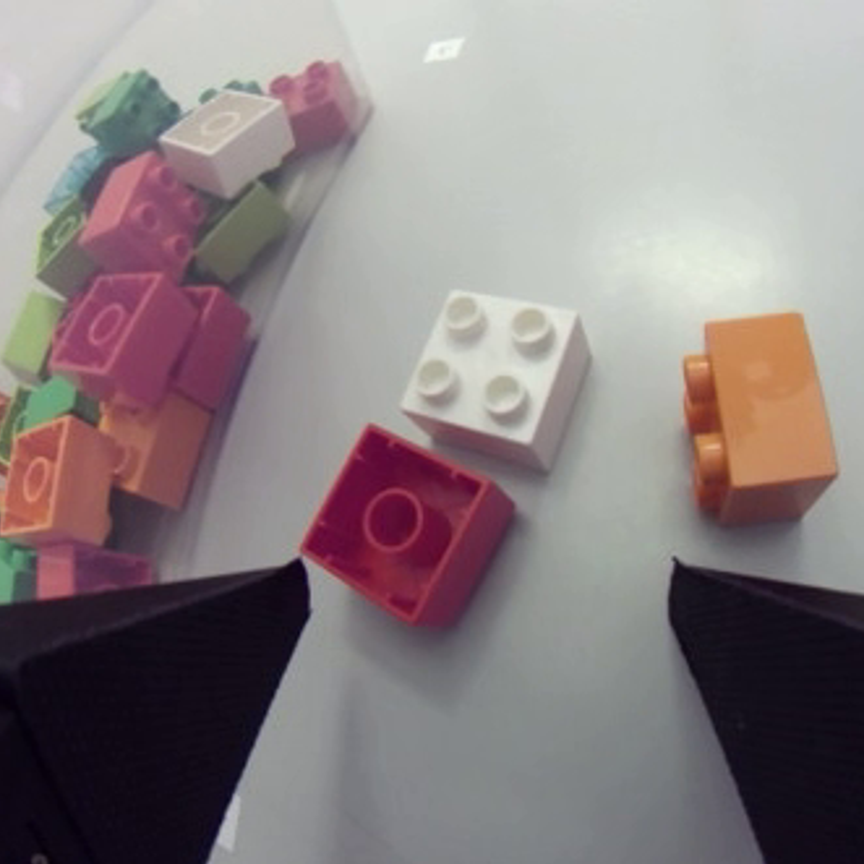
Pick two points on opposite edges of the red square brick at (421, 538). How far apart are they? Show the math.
Physical size ≈ 3.6 cm
Endpoints: (332, 489), (483, 572)
Apparent size = √((483 − 332)² + (572 − 489)²) = 172 px
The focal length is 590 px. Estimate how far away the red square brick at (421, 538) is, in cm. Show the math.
Depth = focal length × physical size ÷ apparent size = 590 × 3.6 ÷ 172 = 12.3 cm
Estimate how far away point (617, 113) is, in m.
0.168
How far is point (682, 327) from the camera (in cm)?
13.5
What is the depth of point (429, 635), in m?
0.126
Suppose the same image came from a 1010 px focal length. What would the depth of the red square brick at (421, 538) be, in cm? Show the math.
Depth = focal length × physical size ÷ apparent size = 1010 × 3.6 ÷ 172 = 21.1 cm
